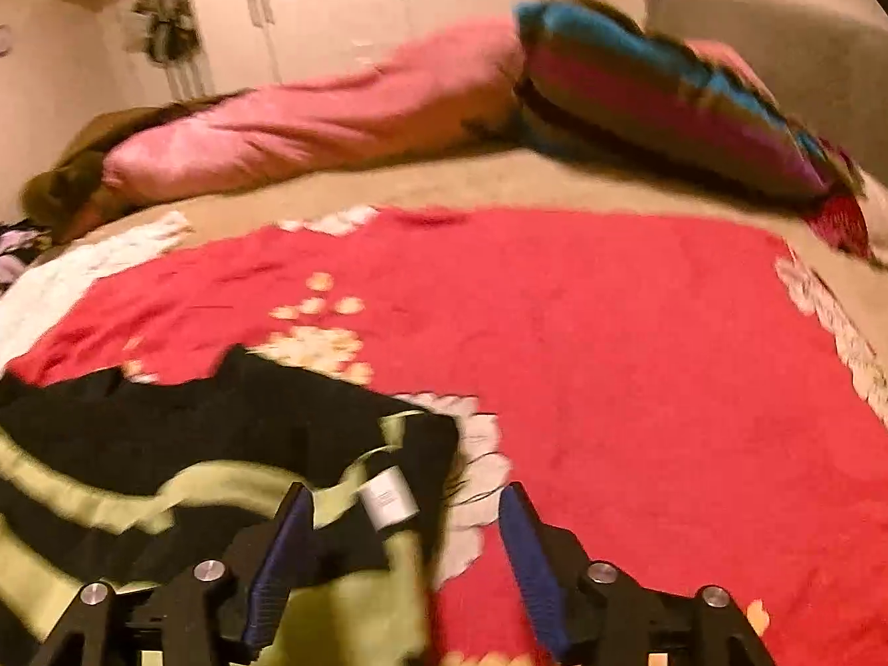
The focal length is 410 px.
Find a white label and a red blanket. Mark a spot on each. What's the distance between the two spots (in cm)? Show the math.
White label: pixel (390, 498), depth ≈ 15.4 cm
Red blanket: pixel (668, 368), depth ≈ 21.0 cm
Difference in the image plane ≈ 17.5 cm
Depth difference = 21.0 − 15.4 = 5.6 cm
Total distance = √(difference in the image plane² + depth difference²) = √(17.5² + 5.6²) = 18.4 cm
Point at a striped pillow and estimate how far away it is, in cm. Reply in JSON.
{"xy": [668, 104], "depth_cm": 34.3}
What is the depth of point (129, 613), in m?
0.063
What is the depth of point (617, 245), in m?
0.304
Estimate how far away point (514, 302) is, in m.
0.267
